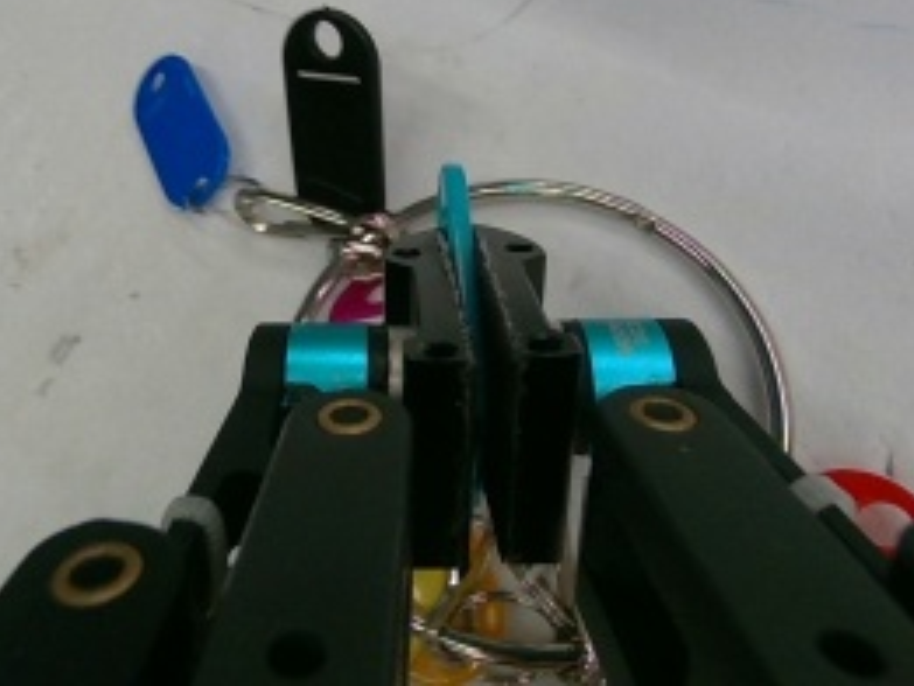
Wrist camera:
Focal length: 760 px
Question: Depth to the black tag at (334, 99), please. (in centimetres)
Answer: The camera is 14.5 centimetres from the black tag at (334, 99).

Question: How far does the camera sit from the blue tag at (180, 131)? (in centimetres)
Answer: The depth is 18.4 centimetres.

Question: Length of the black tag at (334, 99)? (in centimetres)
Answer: Somewhere around 4.0 centimetres.

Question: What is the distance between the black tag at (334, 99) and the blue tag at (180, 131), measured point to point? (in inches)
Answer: Looks like 2.2 inches.

